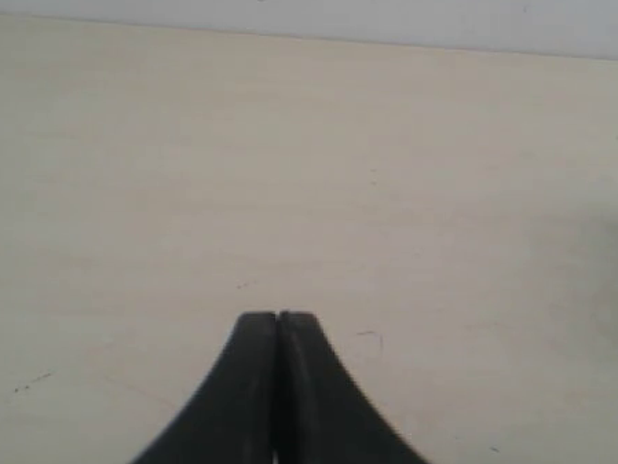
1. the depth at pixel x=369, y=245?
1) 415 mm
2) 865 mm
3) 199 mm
1) 415 mm
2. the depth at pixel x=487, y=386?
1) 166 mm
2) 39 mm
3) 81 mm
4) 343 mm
4) 343 mm
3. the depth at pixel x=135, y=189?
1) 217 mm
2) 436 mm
2) 436 mm
